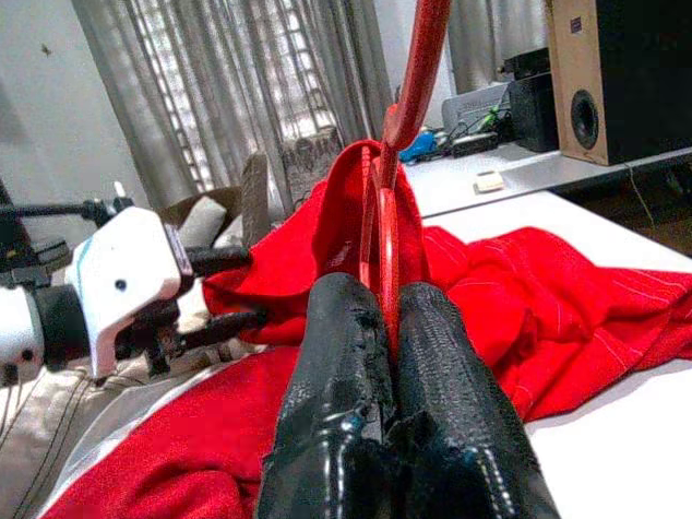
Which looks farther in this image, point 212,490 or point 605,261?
point 605,261

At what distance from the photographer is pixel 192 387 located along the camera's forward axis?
0.27m

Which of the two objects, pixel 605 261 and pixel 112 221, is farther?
pixel 605 261

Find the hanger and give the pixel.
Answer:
[381,244]

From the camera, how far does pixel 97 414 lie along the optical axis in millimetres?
284

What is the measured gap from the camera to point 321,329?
0.07 m

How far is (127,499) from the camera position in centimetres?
18.8

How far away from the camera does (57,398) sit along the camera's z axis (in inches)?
11.12

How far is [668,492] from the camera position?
20.1cm

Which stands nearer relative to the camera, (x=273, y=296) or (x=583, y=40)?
(x=273, y=296)

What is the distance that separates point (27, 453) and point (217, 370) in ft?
0.39

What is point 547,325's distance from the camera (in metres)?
0.28

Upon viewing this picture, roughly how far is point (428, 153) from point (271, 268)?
3.988ft

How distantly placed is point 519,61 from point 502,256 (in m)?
0.88

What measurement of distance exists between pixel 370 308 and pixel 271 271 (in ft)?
0.74

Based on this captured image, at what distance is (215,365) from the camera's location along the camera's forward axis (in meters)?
0.30

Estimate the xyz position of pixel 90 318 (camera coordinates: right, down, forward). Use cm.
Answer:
(-12.8, 2.9, 22.0)

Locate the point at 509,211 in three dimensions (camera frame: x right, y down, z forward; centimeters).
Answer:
(25.8, -7.6, 69.3)
